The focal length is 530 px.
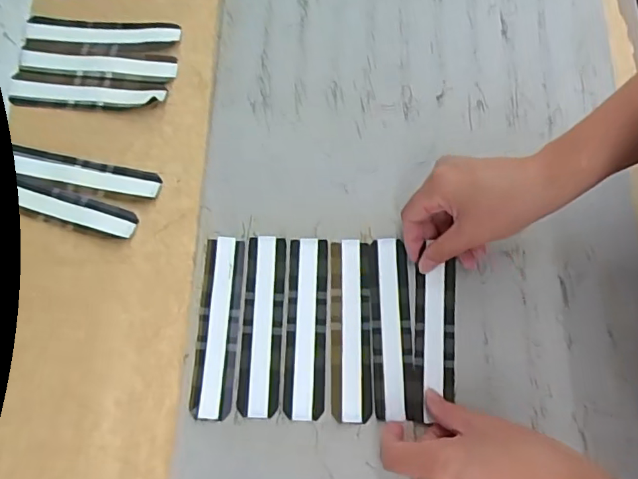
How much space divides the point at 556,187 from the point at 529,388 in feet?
0.525

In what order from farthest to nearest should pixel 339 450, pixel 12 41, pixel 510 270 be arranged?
1. pixel 12 41
2. pixel 510 270
3. pixel 339 450

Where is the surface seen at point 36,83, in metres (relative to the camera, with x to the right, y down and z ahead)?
(-0.255, -0.140, 0.477)

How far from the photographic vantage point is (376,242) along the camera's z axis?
1.446 feet

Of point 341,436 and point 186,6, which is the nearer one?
point 341,436

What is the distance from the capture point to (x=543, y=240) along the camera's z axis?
0.438 m

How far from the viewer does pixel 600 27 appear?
0.506 metres

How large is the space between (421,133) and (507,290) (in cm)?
15.6

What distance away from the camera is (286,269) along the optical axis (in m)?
0.438

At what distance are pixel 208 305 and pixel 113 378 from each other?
89mm

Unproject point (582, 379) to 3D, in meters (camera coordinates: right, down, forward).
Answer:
(0.203, 0.108, 0.408)

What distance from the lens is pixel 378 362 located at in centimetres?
41.2

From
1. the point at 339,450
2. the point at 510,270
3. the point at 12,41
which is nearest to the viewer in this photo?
the point at 339,450

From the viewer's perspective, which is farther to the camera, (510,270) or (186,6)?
(186,6)

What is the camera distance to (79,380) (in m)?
0.407

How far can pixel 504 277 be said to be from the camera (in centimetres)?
43.7

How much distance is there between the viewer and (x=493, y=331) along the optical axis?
42.9 centimetres

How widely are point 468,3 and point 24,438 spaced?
1.755 feet

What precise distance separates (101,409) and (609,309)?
40.3 centimetres

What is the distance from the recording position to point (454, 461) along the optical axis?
32.1cm

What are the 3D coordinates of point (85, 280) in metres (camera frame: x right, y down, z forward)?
(-0.190, 0.034, 0.433)

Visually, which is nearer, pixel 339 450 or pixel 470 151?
pixel 339 450

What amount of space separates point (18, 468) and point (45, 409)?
43mm
